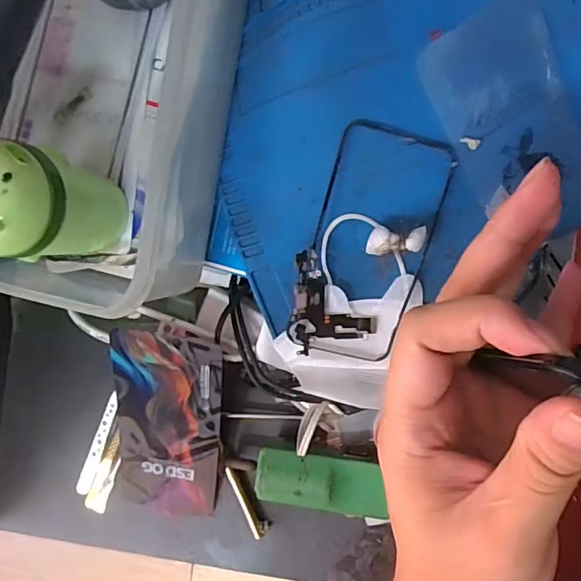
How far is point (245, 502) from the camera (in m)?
0.387
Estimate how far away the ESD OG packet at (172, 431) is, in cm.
37.3
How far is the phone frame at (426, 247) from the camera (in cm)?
32.8
